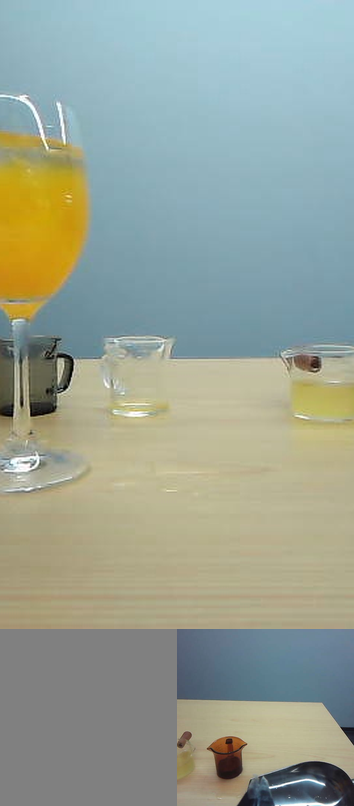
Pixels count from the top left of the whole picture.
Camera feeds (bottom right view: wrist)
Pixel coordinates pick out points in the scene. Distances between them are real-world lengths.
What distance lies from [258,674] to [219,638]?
47.7 centimetres

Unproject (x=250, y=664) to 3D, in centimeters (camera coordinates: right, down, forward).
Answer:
(-14.5, -53.3, 169.1)

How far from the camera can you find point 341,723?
6.655ft

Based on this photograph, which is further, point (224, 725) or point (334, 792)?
point (224, 725)

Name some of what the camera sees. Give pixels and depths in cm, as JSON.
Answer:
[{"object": "measuring cup", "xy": [177, 759], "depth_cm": 33.1}, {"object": "amber cup", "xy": [228, 756], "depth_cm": 30.3}, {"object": "shiny steel ladle", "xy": [318, 784], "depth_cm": 27.8}]

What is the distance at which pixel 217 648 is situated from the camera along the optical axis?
161.4 centimetres

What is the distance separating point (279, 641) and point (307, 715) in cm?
123.1

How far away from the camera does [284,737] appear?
0.461m

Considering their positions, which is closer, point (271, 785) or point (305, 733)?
point (271, 785)

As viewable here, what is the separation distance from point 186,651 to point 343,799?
1783 millimetres

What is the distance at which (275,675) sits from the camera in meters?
1.761

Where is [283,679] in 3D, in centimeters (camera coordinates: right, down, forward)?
(19.1, -40.4, 178.2)

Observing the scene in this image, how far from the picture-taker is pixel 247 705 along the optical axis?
690mm

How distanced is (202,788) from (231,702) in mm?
455

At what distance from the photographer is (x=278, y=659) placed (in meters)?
1.683

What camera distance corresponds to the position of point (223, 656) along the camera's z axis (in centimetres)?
164.9

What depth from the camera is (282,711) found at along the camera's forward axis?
636 mm

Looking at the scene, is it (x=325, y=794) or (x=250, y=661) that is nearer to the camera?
(x=325, y=794)
